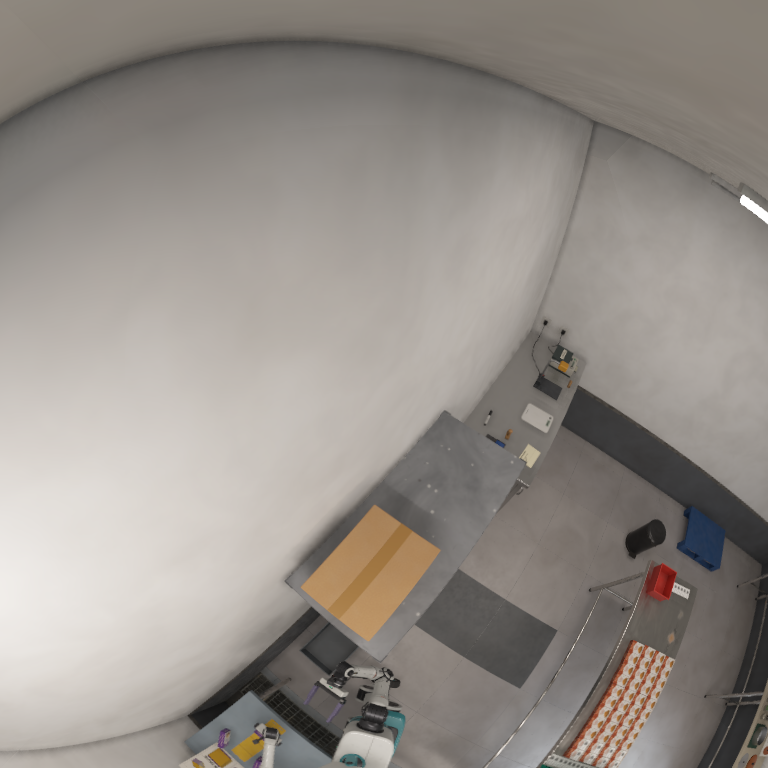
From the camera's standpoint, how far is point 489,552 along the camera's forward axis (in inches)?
94.30

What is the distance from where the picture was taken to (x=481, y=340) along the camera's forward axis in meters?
1.44

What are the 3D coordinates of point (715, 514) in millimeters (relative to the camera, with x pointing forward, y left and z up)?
(2122, -3684, -1450)

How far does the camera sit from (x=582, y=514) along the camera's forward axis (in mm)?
2548

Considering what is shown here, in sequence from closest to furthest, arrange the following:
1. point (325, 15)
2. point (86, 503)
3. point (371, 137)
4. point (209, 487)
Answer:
point (325, 15), point (86, 503), point (371, 137), point (209, 487)

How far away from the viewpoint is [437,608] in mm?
2113

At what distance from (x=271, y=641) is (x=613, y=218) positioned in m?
3.48

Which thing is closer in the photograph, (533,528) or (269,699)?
(269,699)

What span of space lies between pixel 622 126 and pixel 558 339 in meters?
2.00

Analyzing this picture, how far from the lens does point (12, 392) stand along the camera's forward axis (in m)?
0.17

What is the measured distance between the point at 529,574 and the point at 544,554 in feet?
0.75

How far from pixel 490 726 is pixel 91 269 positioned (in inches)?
122.89

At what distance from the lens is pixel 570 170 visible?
1.37 metres

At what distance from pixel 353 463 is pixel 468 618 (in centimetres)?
205.7

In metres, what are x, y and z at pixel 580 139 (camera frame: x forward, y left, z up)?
(1.264, -1.107, 1.377)

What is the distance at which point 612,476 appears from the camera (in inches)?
109.21

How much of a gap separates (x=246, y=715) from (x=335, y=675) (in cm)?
71.6

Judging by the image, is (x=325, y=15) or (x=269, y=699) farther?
(x=269, y=699)

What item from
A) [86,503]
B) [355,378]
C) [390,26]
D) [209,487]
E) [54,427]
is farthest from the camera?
[355,378]

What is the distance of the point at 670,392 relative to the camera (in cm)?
207.9

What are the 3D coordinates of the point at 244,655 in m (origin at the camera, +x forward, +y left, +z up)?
(1.174, 0.711, -1.384)

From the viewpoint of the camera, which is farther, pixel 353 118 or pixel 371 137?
pixel 371 137

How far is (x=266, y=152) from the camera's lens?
282 millimetres
